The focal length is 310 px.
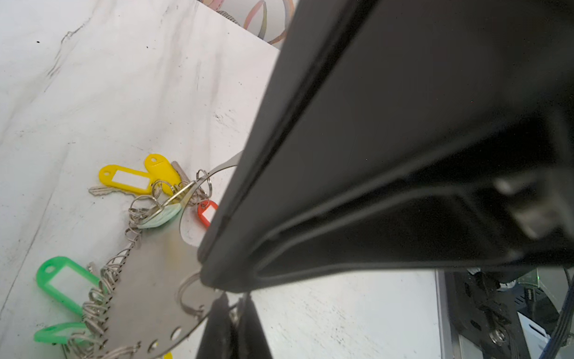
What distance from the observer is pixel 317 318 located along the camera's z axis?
0.875ft

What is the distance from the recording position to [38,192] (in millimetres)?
210

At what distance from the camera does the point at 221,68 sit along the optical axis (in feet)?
1.433

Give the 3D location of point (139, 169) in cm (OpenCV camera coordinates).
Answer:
(-13.4, -0.8, 26.6)

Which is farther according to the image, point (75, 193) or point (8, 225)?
point (75, 193)

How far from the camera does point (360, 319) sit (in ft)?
0.934

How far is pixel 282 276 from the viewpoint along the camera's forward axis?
83 mm

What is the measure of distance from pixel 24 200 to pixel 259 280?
8.60 inches

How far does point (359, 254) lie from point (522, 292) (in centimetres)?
42.3

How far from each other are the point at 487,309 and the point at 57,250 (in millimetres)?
382

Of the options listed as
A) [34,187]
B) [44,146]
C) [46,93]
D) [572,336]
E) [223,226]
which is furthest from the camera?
[572,336]

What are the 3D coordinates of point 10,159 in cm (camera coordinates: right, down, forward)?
(-21.7, -1.4, 21.4)

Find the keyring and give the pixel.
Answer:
(148,294)

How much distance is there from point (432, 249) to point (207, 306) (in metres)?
0.064

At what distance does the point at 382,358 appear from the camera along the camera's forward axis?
0.273 meters

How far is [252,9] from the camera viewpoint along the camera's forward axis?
24.20 inches

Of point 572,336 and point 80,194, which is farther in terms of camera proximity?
point 572,336

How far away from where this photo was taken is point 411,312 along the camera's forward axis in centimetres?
31.7
